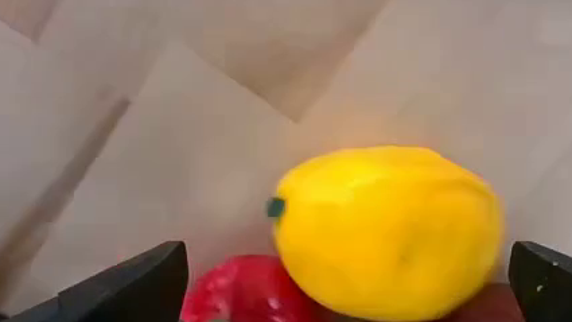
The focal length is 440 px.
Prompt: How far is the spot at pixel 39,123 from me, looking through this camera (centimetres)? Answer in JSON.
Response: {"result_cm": 13.1}

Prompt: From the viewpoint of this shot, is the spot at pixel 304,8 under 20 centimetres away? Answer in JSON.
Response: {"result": true}

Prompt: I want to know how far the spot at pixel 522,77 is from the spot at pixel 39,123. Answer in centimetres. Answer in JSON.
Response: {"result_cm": 15.6}

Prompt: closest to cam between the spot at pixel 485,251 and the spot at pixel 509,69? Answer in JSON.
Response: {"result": "spot at pixel 485,251"}

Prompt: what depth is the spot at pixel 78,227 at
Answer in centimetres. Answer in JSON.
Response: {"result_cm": 14.3}

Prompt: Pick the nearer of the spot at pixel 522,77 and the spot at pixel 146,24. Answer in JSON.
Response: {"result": "spot at pixel 146,24"}

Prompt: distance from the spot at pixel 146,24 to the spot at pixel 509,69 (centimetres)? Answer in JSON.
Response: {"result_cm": 11.7}

